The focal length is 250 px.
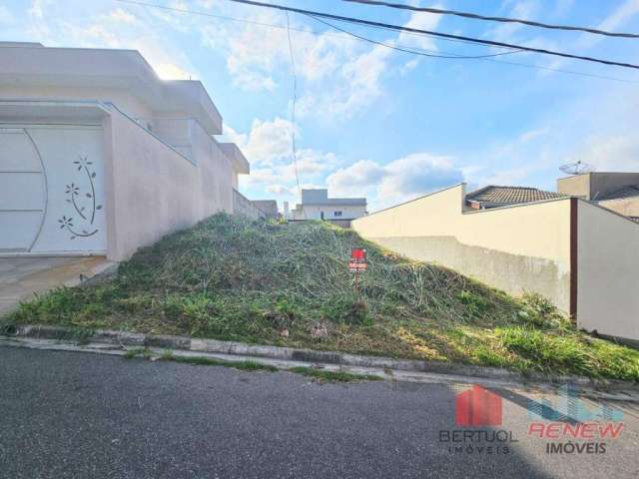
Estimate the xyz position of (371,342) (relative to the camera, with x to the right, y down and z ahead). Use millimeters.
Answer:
(690, 1361, 3248)

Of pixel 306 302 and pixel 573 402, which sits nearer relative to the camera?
pixel 573 402

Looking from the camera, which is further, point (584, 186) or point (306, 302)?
point (584, 186)

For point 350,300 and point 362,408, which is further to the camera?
point 350,300

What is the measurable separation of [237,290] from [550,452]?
4122 mm

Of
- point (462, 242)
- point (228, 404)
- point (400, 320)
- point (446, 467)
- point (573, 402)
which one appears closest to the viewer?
point (446, 467)

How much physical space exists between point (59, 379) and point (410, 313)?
4.39 metres

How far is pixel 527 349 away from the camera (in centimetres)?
322

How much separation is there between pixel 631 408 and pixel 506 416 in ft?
5.38

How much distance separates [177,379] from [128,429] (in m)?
0.64

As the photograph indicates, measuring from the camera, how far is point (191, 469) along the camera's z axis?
4.75ft

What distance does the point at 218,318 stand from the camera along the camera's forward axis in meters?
3.38

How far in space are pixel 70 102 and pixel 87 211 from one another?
1.94 m

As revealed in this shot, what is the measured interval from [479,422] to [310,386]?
1.51m

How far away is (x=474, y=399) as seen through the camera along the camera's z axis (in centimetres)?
244

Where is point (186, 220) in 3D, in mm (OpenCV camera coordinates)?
(-4084, -597, 7559)

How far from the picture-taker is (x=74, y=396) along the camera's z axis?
199 cm

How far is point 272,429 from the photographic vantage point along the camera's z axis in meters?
1.80

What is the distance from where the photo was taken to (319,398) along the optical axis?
2.21 metres

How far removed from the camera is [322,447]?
65.7 inches

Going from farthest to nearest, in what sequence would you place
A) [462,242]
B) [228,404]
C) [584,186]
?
[584,186]
[462,242]
[228,404]

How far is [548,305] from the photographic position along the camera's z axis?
4562 millimetres

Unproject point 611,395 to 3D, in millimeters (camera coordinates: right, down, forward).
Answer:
(3337, 1785, 2818)
